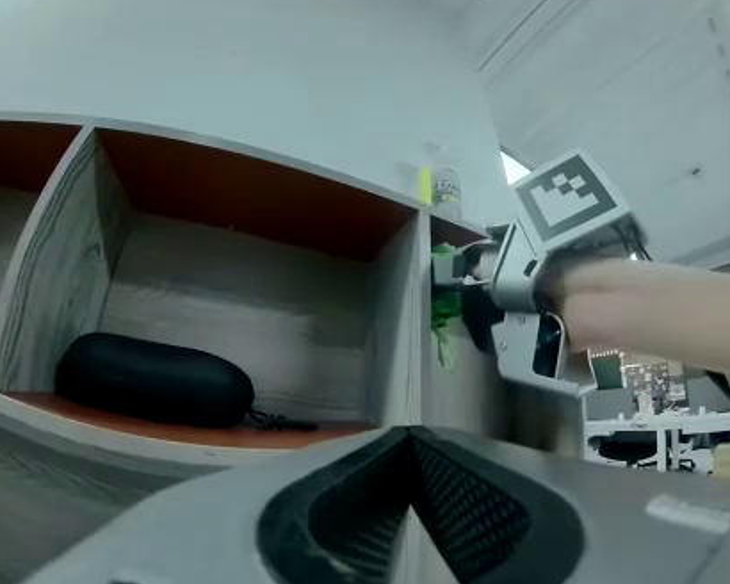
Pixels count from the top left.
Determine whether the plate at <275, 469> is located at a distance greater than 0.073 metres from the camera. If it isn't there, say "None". None
Distance of the surface at <267, 316> from the lens? In metres, please. No need to be exact. Number only. 0.29
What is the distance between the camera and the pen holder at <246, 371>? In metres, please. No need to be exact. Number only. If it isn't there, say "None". None
Locate a black case with one point. If it isn't there, say "None". <155, 378>
Along the viewing direction, how far away is the surface at <444, 291>? In metres, please. No need to be exact. Number only. 0.24
